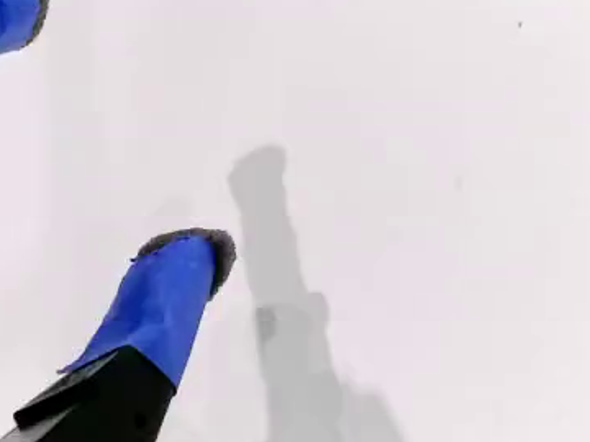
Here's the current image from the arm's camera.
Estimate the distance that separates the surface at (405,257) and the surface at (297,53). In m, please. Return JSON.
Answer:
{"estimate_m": 0.05}
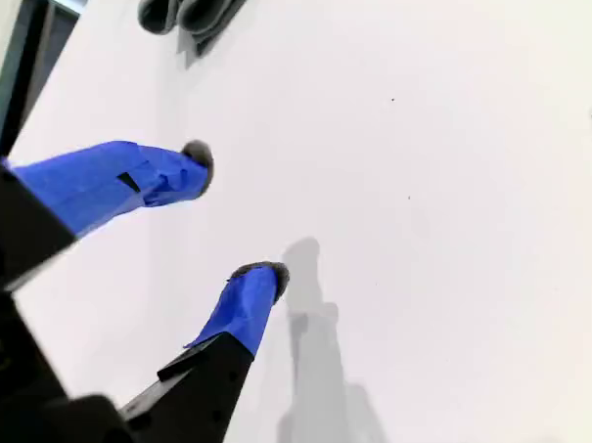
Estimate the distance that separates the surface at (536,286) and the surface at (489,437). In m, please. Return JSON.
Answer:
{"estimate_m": 0.04}
